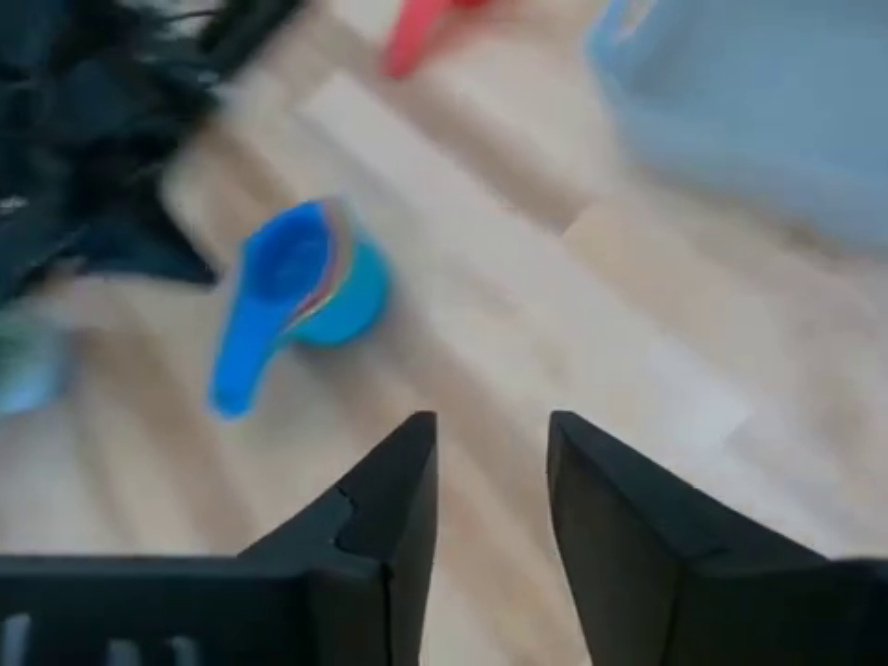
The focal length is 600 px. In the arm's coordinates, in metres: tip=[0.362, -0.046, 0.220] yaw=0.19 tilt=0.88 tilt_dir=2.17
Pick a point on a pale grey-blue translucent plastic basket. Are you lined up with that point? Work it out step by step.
Pale grey-blue translucent plastic basket: pixel (829, 108)
Where the gripper would land, going straight down: (655, 547)
Error right in the picture ≈ 0.127 m
Error up in the picture ≈ 0.224 m
Picture right, in the arm's axes = (cos(yaw), sin(yaw)) = (cos(0.19), sin(0.19)) = (0.982, 0.189)
Picture up, in the arm's axes = (-sin(yaw), cos(yaw)) = (-0.189, 0.982)
Move = error right · picture right + error up · picture up = 0.127 · (0.982, 0.189) + 0.224 · (-0.189, 0.982) = (0.082, 0.244) m
New position = tip + move = (0.362, -0.046) + (0.082, 0.244) = (0.444, 0.198) m
Length of the move = √(0.082² + 0.244²) = 0.257 m
Lined up (within 0.02 m)? 0.257 ≥ 0.02, so no
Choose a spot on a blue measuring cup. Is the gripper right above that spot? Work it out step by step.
Blue measuring cup: pixel (311, 293)
Where the gripper would land, going straight down: (655, 547)
Error right in the picture ≈ -0.164 m
Error up in the picture ≈ 0.143 m
Picture right, in the arm's axes = (cos(yaw), sin(yaw)) = (cos(0.19), sin(0.19)) = (0.982, 0.189)
Picture up, in the arm's axes = (-sin(yaw), cos(yaw)) = (-0.189, 0.982)
Move = error right · picture right + error up · picture up = -0.164 · (0.982, 0.189) + 0.143 · (-0.189, 0.982) = (-0.188, 0.109) m
New position = tip + move = (0.362, -0.046) + (-0.188, 0.109) = (0.174, 0.063) m
Length of the move = √((-0.188)² + 0.109²) = 0.217 m
Lined up (within 0.02 m)? 0.217 ≥ 0.02, so no
